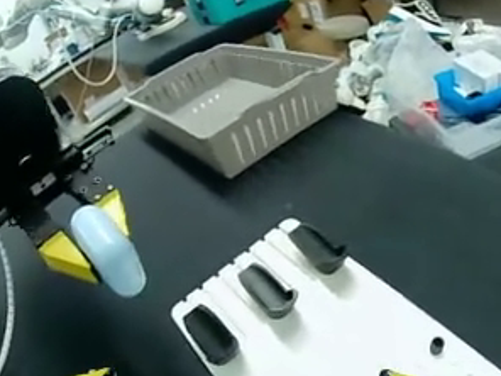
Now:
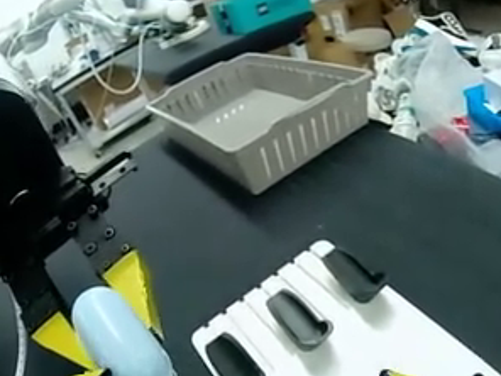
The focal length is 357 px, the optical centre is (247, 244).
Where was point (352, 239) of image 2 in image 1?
[319, 217]
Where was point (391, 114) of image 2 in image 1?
[365, 99]
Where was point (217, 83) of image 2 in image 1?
[193, 74]
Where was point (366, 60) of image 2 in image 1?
[343, 47]
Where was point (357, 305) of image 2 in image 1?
[323, 276]
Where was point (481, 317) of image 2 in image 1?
[441, 285]
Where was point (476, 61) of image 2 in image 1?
[450, 46]
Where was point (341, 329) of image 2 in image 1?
[306, 298]
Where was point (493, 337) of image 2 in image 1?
[453, 304]
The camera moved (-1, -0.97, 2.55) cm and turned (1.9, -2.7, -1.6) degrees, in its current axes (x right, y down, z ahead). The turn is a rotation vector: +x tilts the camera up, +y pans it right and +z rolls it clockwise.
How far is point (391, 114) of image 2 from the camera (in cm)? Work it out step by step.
Same point in image 1: (365, 99)
Lens distortion: too large to triangulate
Estimated depth ≈ 82.0 cm
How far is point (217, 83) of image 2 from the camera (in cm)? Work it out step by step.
Same point in image 1: (193, 74)
Lens distortion: too large to triangulate
Estimated depth ≈ 67.0 cm
